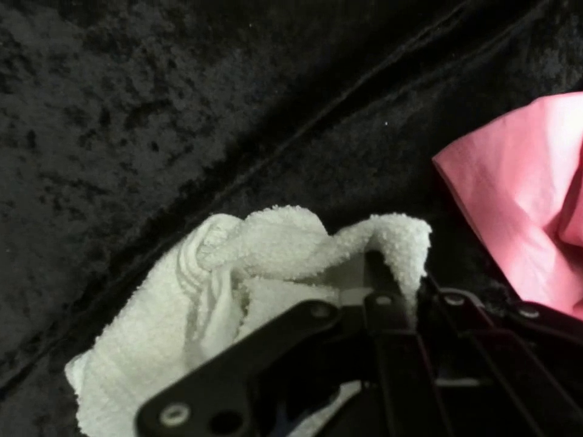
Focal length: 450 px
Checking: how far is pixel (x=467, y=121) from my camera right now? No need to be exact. Around 24 cm.
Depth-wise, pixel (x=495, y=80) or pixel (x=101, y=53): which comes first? Pixel (x=101, y=53), by the look of it.
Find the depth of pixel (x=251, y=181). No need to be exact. 22 cm from the camera.
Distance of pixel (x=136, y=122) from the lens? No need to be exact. 20 cm, roughly.
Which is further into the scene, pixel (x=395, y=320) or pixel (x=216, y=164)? Pixel (x=216, y=164), I'd say.
